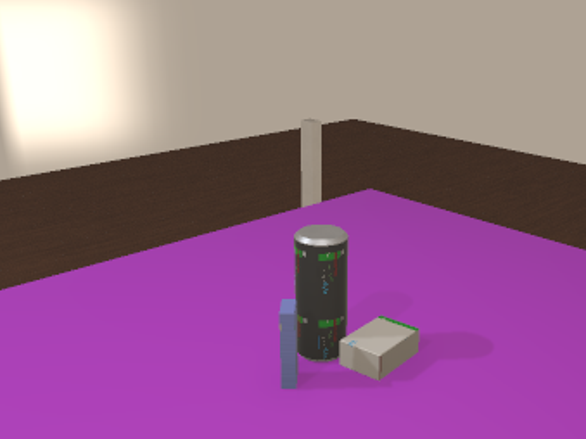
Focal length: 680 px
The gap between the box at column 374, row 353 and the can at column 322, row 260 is 6 mm.
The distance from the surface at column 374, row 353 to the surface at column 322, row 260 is 103 mm.
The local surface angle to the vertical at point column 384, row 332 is 90 degrees.
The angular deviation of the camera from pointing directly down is 71 degrees.
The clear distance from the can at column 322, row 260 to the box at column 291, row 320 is 22 mm.
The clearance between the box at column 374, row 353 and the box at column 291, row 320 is 44 mm.
